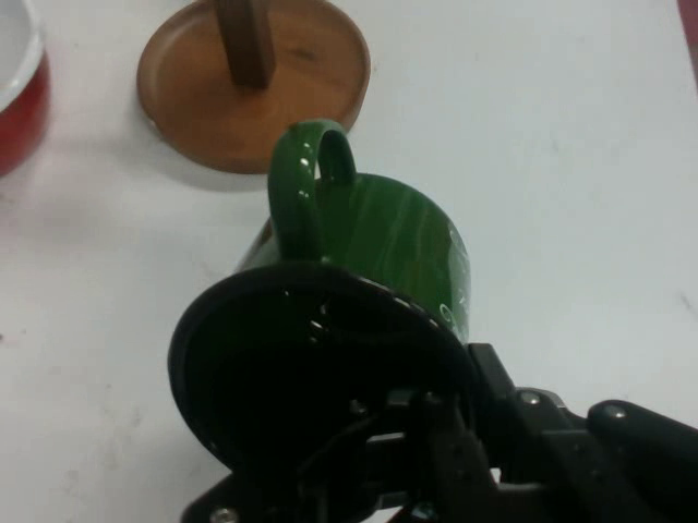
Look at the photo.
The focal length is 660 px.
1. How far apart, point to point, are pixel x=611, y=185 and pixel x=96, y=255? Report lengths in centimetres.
~30.9 cm
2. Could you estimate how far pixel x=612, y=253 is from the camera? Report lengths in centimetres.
Estimated at 37.9 cm.
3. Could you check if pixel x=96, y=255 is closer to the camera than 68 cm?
yep
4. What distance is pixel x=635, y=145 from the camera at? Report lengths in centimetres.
It's about 41.3 cm away.
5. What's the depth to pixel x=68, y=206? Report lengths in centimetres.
Estimated at 40.6 cm.
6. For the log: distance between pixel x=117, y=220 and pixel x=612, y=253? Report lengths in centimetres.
They're about 29.1 cm apart.
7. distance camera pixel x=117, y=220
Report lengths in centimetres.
Roughly 40.0 cm from the viewpoint.
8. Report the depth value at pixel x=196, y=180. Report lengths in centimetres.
It's roughly 41.1 cm from the lens.
